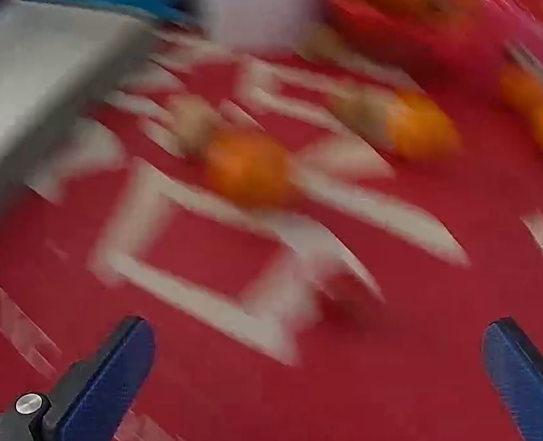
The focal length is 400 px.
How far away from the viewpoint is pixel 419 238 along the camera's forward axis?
0.585 ft

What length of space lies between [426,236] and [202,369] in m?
0.117

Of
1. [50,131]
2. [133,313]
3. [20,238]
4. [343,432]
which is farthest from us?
[50,131]

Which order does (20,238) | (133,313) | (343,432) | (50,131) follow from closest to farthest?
(343,432), (133,313), (20,238), (50,131)

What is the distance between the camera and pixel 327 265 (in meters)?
0.172

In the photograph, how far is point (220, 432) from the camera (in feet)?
0.436

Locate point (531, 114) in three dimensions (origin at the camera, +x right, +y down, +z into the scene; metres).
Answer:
(0.173, -0.071, 0.220)

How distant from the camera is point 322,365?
0.147m

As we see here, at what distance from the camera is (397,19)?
0.209m

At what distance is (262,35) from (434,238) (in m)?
0.184

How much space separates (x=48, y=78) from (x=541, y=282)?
0.342m

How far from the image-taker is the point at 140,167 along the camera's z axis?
0.205 meters

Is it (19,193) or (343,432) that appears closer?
(343,432)

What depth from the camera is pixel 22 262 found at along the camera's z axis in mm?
172

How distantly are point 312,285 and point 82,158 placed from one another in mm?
147

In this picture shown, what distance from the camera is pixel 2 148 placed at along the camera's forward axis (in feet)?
0.574

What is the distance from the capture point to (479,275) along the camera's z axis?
0.546 feet

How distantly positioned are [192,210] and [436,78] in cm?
19.2

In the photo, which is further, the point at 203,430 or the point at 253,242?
the point at 253,242

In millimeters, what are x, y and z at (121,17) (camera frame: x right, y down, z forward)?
(-114, -146, 251)

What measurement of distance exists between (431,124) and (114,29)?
0.773 ft

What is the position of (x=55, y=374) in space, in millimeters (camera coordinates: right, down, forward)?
(-93, 65, 143)

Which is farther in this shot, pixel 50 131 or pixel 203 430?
pixel 50 131
